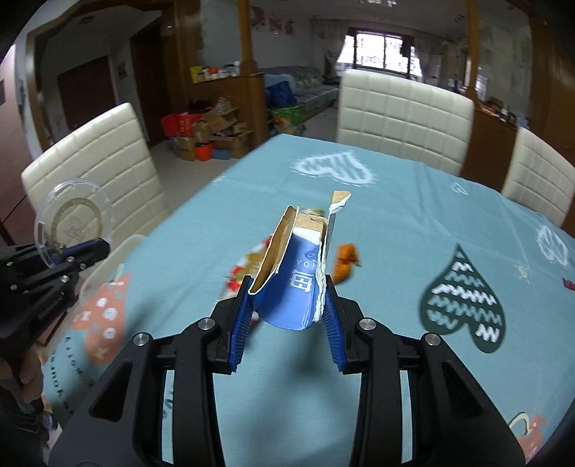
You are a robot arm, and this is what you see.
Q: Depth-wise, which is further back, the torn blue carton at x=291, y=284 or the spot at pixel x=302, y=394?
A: spot at pixel x=302, y=394
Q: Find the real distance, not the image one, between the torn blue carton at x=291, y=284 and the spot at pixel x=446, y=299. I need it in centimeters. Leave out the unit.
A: 21.2
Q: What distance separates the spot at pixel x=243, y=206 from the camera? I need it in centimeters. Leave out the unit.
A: 34.4
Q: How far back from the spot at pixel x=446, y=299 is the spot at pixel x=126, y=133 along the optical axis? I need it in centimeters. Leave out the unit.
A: 25.0
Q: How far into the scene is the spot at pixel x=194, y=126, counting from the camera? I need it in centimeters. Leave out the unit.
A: 202.2
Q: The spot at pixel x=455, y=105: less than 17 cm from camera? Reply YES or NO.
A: NO
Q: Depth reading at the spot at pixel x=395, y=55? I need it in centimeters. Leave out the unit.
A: 358.8
